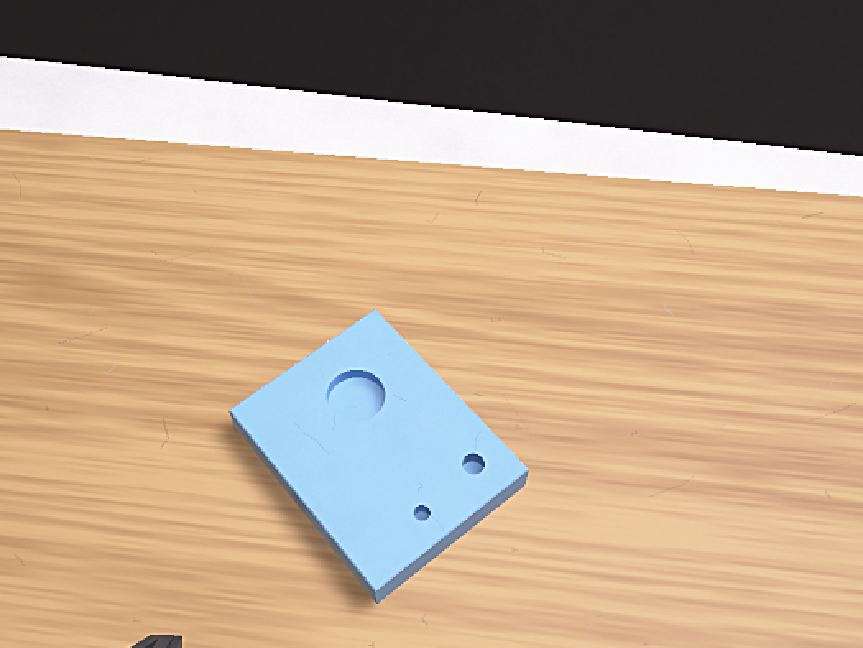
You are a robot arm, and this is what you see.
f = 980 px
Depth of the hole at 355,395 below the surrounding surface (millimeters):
6
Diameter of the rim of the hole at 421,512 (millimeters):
6
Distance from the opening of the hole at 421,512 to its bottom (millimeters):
6
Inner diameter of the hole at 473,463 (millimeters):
8
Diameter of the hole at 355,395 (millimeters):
21
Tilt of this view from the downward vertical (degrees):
32
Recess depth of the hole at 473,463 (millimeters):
7
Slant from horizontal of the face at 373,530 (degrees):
0
